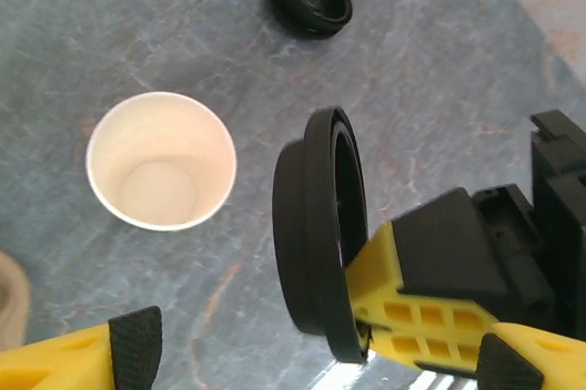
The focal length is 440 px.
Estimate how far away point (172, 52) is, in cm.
40.5
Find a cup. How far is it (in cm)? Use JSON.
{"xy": [161, 156], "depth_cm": 35.7}
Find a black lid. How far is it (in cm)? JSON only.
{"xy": [311, 2], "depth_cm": 45.2}
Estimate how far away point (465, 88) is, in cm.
52.4
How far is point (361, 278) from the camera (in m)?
0.17
